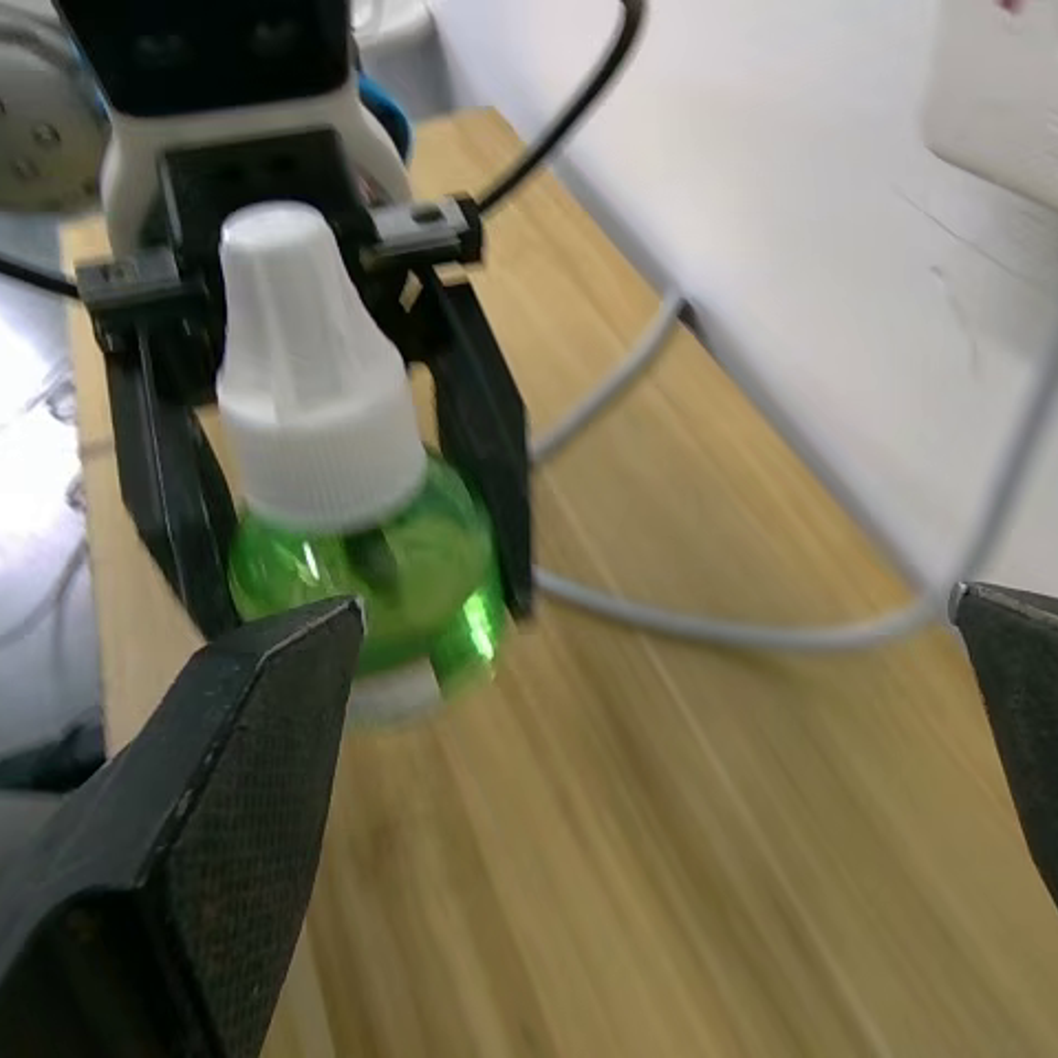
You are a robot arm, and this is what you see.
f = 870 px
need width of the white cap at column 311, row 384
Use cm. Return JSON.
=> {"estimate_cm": 2.6}
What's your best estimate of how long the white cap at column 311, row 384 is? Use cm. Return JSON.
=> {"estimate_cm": 4.7}
